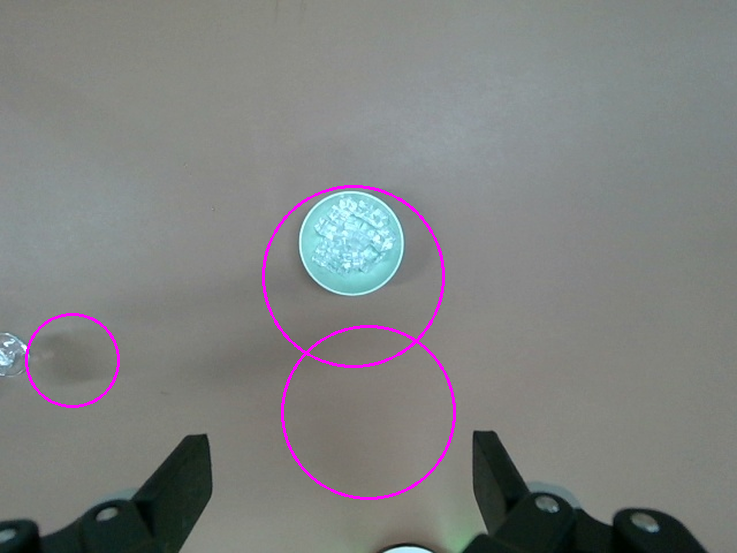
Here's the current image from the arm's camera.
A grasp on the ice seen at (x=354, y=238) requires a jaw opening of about 10.9 centimeters.
